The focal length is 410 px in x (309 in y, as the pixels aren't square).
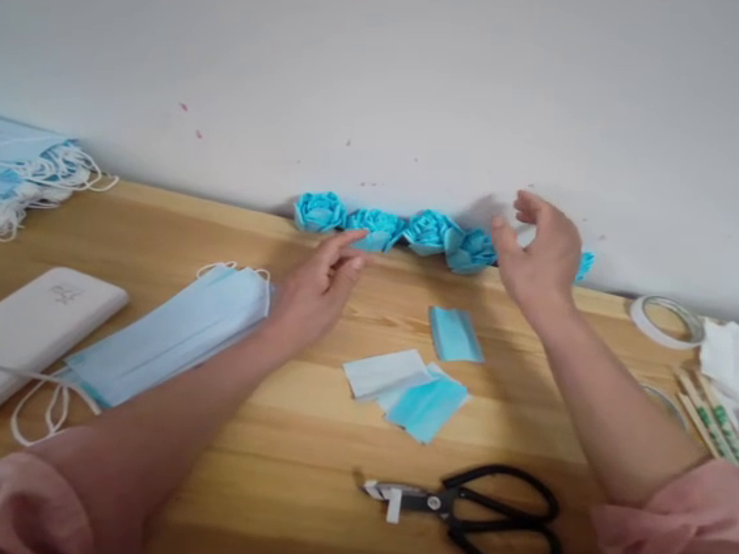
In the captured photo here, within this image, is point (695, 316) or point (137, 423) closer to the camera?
point (137, 423)

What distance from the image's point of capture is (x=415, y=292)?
17.70 inches

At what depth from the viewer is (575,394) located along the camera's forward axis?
321mm

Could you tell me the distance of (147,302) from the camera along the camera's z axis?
36.5 cm

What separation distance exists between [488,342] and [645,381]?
17.2cm

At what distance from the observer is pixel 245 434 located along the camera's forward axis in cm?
32.0

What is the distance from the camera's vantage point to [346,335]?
15.60 inches

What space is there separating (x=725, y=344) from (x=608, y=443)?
33.6 cm

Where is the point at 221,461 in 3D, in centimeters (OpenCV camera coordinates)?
(-10.7, 17.6, 30.7)

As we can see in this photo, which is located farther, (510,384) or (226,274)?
(510,384)

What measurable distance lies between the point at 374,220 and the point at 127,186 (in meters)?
0.28

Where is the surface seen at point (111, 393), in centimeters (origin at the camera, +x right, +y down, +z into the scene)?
(-19.0, 11.4, 31.0)

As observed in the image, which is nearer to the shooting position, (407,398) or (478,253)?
(407,398)

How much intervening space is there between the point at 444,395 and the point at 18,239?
0.43 metres

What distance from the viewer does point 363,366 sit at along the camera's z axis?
377 mm

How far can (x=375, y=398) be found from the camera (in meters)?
0.36

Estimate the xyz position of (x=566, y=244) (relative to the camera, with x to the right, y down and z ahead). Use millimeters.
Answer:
(165, -36, 342)

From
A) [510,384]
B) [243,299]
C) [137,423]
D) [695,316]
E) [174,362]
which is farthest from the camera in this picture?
[695,316]

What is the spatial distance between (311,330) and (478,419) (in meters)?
0.18

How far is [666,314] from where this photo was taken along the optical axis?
1.731 ft

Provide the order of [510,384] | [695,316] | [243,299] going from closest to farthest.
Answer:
1. [243,299]
2. [510,384]
3. [695,316]

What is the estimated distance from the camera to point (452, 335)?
1.354ft

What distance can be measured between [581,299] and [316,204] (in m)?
0.35
